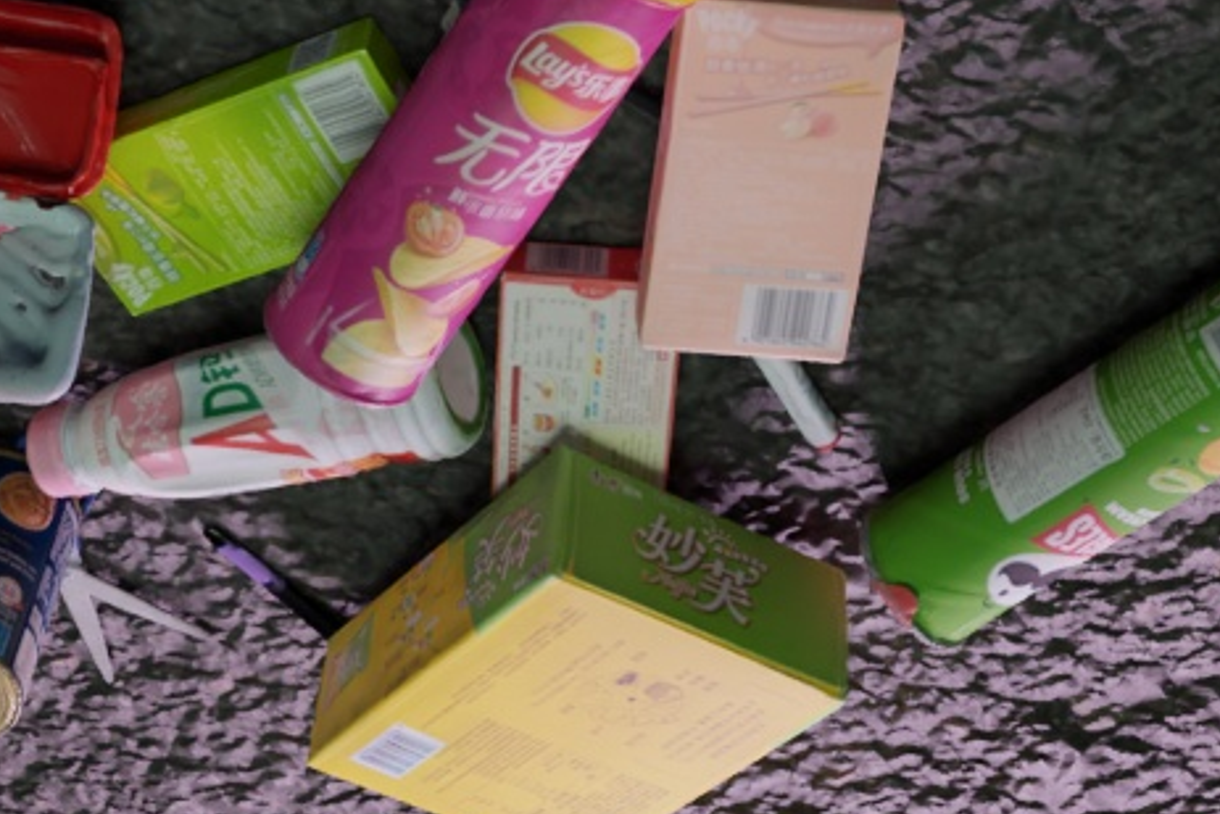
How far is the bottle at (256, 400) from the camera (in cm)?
102.8
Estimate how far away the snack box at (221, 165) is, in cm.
97.2
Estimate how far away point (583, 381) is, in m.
1.026
